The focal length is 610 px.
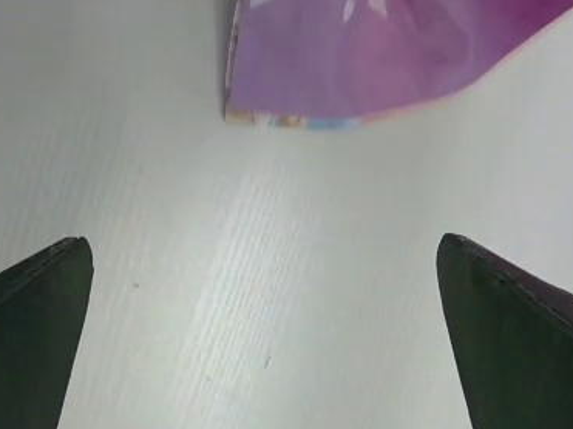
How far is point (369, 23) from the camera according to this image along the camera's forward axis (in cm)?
31.2

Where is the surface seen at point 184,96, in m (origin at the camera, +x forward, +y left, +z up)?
(0.282, 0.049, 0.056)

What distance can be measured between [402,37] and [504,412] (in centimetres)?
24.8

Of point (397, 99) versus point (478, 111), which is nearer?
point (397, 99)

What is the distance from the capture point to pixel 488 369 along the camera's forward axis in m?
0.118

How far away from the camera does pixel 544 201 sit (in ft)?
1.267

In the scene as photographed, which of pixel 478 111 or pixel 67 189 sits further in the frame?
pixel 478 111

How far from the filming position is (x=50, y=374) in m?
0.122

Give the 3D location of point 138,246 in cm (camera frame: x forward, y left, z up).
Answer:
(28.8, 7.1, -1.5)

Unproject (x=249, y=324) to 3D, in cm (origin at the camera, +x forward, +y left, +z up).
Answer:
(32.0, 2.0, -5.7)

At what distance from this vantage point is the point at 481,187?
0.364 m

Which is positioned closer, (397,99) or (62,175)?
(62,175)

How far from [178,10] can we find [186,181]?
81 mm

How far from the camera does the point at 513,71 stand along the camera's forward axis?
1.168 ft

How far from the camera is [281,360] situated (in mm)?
332

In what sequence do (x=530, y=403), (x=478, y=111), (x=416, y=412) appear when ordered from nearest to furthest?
(x=530, y=403), (x=478, y=111), (x=416, y=412)

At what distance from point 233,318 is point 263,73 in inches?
4.96

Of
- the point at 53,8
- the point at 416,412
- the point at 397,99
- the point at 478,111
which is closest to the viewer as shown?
the point at 53,8

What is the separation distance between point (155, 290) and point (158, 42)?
0.119 m

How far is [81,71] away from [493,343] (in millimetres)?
214

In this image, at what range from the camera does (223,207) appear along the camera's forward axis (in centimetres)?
30.1

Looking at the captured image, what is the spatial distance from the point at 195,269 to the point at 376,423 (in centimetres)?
15.3

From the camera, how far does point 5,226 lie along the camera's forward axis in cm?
26.2
